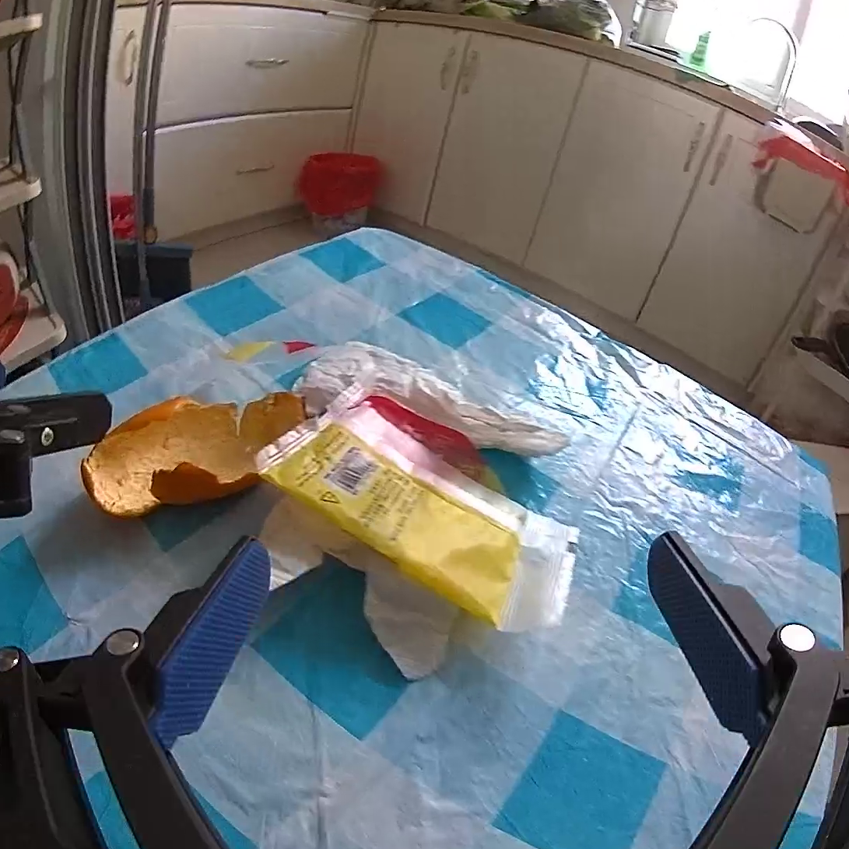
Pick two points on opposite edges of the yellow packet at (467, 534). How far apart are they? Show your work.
True size ≈ 13.4 cm
Opposite edges: (304, 425), (565, 600)
Size in the image = √((565 - 304)² + (600 - 425)²) = 314 px
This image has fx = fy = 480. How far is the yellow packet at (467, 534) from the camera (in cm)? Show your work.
Distance = focal length · true size / size in the image = 480 · 13.4 / 314 = 20.5 cm
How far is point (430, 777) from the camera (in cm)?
12.9
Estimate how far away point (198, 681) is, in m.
0.066
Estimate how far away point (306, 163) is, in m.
1.319
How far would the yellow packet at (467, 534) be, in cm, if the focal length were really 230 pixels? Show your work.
Distance = focal length · true size / size in the image = 230 · 13.4 / 314 = 9.8 cm
